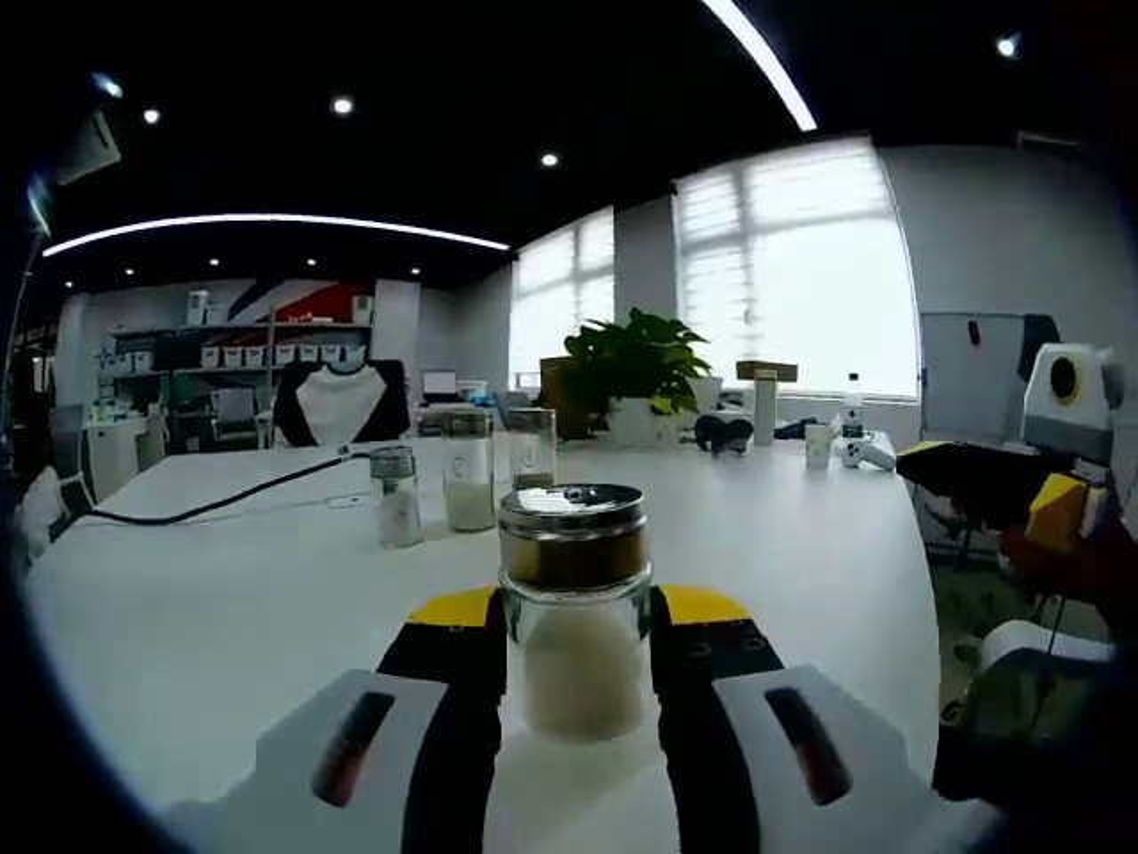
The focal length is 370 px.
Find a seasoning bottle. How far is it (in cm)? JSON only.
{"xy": [468, 470], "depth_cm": 35.2}
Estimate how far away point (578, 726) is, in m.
0.090
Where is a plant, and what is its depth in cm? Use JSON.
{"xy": [646, 356], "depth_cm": 88.2}
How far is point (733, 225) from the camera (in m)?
2.263
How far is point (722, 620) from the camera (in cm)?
8.2
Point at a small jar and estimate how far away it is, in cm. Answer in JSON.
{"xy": [575, 577], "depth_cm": 8.8}
